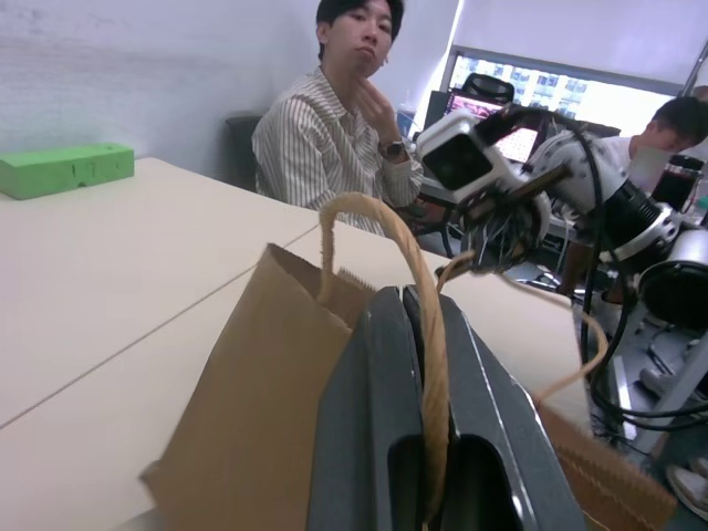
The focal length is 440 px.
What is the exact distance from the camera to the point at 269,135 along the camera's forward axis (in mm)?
1095

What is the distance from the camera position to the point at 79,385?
32.8 cm

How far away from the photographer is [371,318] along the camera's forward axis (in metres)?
0.075

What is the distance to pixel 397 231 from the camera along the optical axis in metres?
0.084

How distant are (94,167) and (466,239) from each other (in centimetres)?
65.3

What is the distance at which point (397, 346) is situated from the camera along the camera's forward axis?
70mm

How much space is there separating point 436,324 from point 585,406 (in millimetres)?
441

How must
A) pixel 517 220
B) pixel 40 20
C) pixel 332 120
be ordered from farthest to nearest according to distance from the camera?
1. pixel 332 120
2. pixel 40 20
3. pixel 517 220

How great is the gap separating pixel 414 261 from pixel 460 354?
0.062ft

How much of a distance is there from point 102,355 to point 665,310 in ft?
1.518

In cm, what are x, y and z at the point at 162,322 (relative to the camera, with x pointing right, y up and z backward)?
(-17.8, -5.1, -41.8)

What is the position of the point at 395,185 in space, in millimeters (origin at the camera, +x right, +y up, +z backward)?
(129, 230, -1196)

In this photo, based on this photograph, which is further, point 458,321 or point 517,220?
point 517,220

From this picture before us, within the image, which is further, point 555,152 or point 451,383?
point 555,152

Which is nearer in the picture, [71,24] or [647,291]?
[647,291]

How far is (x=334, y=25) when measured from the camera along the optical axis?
38.47 inches

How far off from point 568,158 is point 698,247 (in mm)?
130

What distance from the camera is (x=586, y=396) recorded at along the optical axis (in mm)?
445

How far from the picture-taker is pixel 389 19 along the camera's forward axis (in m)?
0.986

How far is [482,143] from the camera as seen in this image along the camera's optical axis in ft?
0.962

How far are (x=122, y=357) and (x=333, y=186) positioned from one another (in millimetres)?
861

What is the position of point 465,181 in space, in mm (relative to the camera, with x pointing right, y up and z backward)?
(82, 62, -307)

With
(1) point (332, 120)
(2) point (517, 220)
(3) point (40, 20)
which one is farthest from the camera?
(1) point (332, 120)
